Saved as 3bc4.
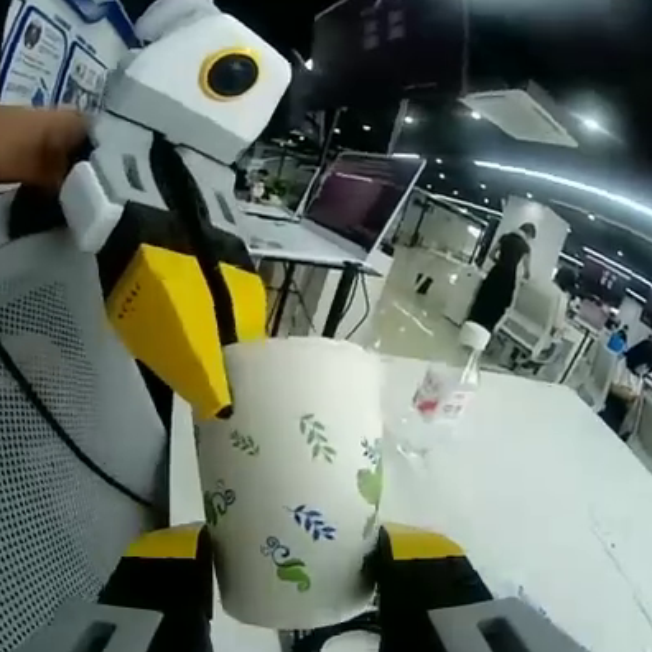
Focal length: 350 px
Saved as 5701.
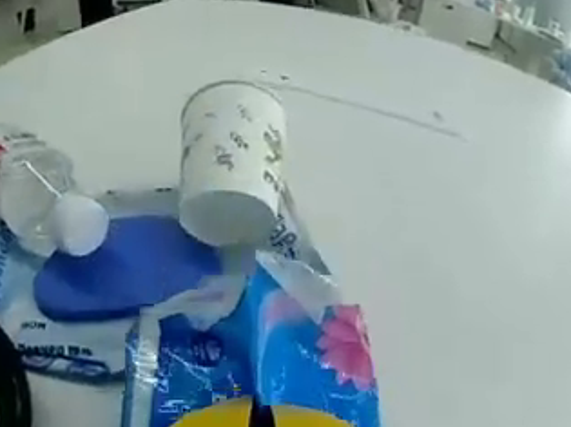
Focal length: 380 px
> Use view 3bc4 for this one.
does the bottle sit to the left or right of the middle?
right
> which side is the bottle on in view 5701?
left
